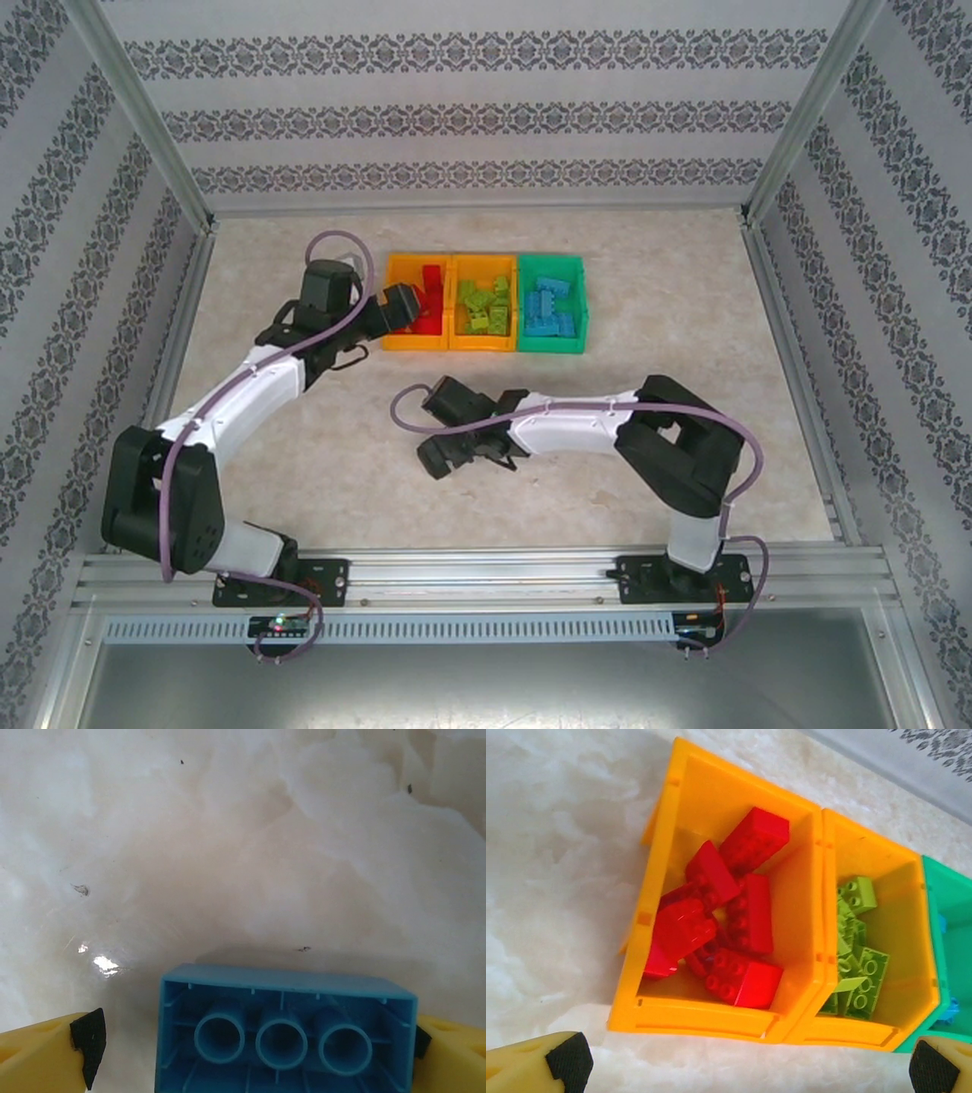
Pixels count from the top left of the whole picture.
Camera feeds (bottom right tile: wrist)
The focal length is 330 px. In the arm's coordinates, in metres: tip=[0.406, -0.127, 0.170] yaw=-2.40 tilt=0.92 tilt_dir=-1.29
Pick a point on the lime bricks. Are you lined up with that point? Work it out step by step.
Lime bricks: at (860, 973)
Going straight down, the gripper lands at: (632, 1046)
Error right in the image ≈ 0.167 m
Error up in the image ≈ 0.059 m
Image right, in the arm's axes = (cos(yaw), sin(yaw)) = (cos(-2.40), sin(-2.40)) = (-0.737, -0.675)
Image up, in the arm's axes = (-sin(yaw), cos(yaw)) = (0.675, -0.737)
Move = error right × image right + error up × image up = 0.167 × (-0.737, -0.675) + 0.059 × (0.675, -0.737) = (-0.083, -0.156) m
Target = tip + move = (0.406, -0.127) + (-0.083, -0.156) = (0.323, -0.283) m
Length of the move = √((-0.083)² + (-0.156)²) = 0.177 m
Lined up (within 0.02 m)? 0.177 ≥ 0.02, so no
